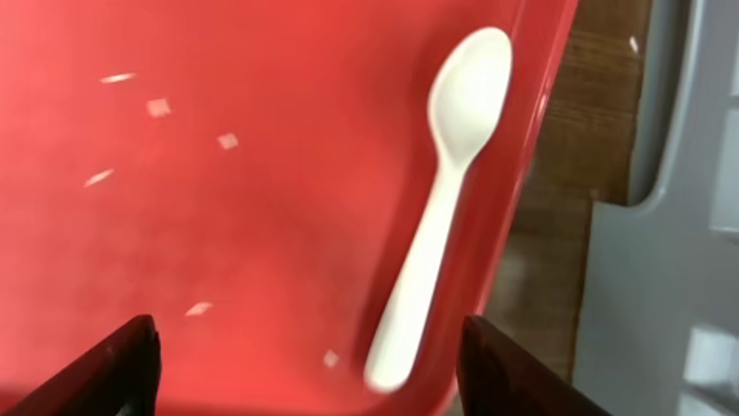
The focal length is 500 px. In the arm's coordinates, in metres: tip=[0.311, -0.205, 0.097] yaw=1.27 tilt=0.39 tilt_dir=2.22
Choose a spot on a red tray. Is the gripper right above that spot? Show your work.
Red tray: pixel (279, 0)
Spot straight below the gripper: (247, 210)
Error right in the image ≈ 0.012 m
Error up in the image ≈ 0.080 m
Image right, in the arm's axes = (cos(yaw), sin(yaw)) = (cos(1.27), sin(1.27)) = (0.296, 0.955)
Image up, in the arm's axes = (-sin(yaw), cos(yaw)) = (-0.955, 0.296)
Move = error right * image right + error up * image up = 0.012 * (0.296, 0.955) + 0.080 * (-0.955, 0.296) = (-0.073, 0.035) m
Goal = tip + move = (0.311, -0.205) + (-0.073, 0.035) = (0.238, -0.170) m
Length of the move = sqrt((-0.073)^2 + 0.035^2) = 0.081 m
Lined up (within 0.02 m)? 0.081 >= 0.02, so no
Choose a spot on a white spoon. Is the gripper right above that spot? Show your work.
White spoon: pixel (469, 92)
Spot straight below the gripper: (247, 210)
Error right in the image ≈ 0.088 m
Error up in the image ≈ 0.048 m
Image right, in the arm's axes = (cos(yaw), sin(yaw)) = (cos(1.27), sin(1.27)) = (0.296, 0.955)
Image up, in the arm's axes = (-sin(yaw), cos(yaw)) = (-0.955, 0.296)
Move = error right * image right + error up * image up = 0.088 * (0.296, 0.955) + 0.048 * (-0.955, 0.296) = (-0.020, 0.098) m
Goal = tip + move = (0.311, -0.205) + (-0.020, 0.098) = (0.291, -0.107) m
Length of the move = sqrt((-0.020)^2 + 0.098^2) = 0.100 m
Lined up (within 0.02 m)? 0.100 >= 0.02, so no
